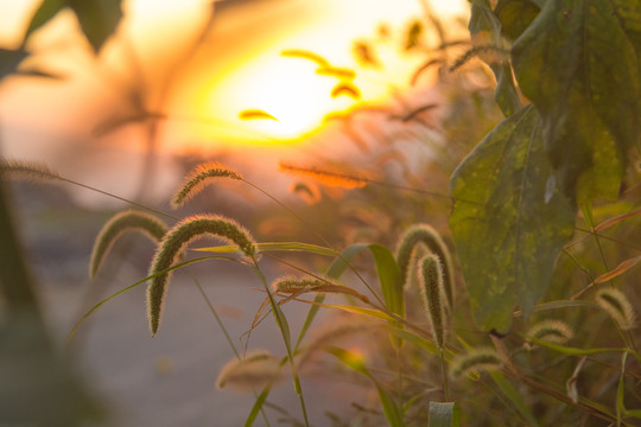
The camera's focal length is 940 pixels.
Give me the depth of the plant stem near 444,376.
(A) 36.8 in
(B) 18.1 in
(B) 18.1 in
How far is the leaf silhouette near 507,220 to the spot at pixel 531,155?
(A) 2.0 in
(B) 1.4 in
(B) 1.4 in
How far is the leaf silhouette near 507,220 from me, looking through this camera?
(A) 18.5 in
(B) 36.7 in
(A) 18.5 in
How far do you reckon the spot at pixel 603,96 is from the plant stem near 444,376?
(A) 9.6 in
(B) 6.0 in
(B) 6.0 in
